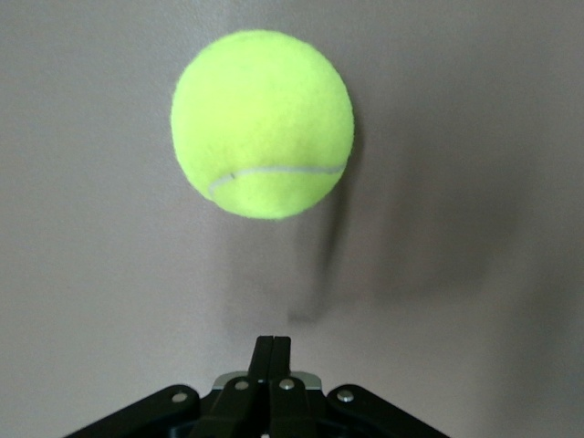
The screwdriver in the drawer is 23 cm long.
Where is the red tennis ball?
The tennis ball is yellow-green, not red.
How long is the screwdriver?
23 cm
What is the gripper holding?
Nothing
In this image, which is closer: pixel (17,26) or the yellow-green tennis ball near (262,124)?
The yellow-green tennis ball near (262,124)
Distance of pixel (225,157) from camera < 20 cm?
Yes
Which is closer to the camera if you compare pixel (252,232) and pixel (279,175)?
Pixel (279,175)
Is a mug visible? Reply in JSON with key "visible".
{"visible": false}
Pixel (304,144) or pixel (195,350), farther from camera?
Pixel (195,350)
